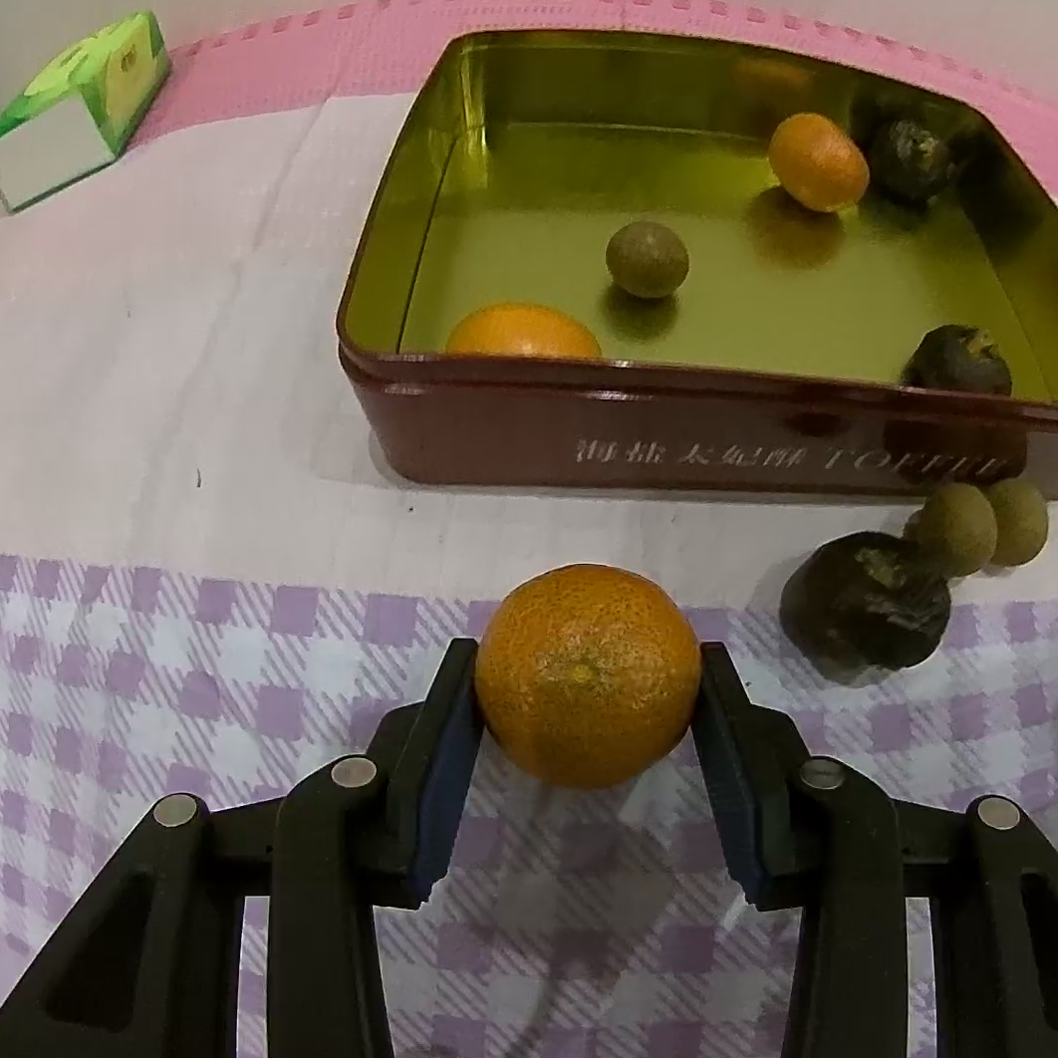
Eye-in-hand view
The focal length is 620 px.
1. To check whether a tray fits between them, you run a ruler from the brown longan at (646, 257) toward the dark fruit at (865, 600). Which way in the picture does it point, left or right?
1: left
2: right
2
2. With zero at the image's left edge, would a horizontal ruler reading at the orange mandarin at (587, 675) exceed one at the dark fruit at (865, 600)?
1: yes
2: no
2
